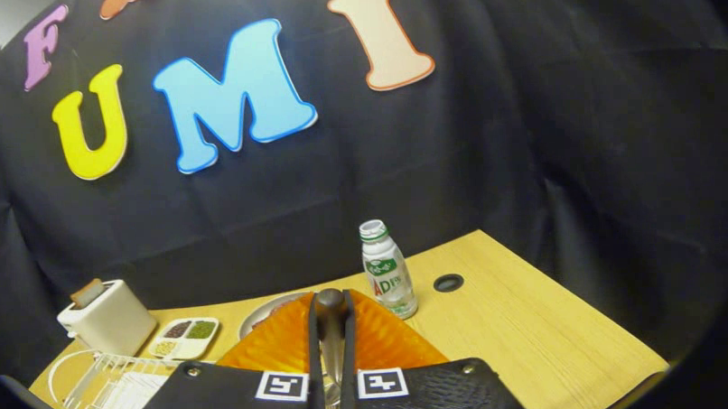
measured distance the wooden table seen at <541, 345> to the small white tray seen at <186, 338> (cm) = 64
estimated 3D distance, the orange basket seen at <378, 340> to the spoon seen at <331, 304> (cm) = 3
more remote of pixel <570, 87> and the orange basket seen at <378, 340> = pixel <570, 87>
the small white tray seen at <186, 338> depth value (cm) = 49
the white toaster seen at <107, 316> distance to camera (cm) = 40
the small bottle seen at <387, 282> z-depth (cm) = 42
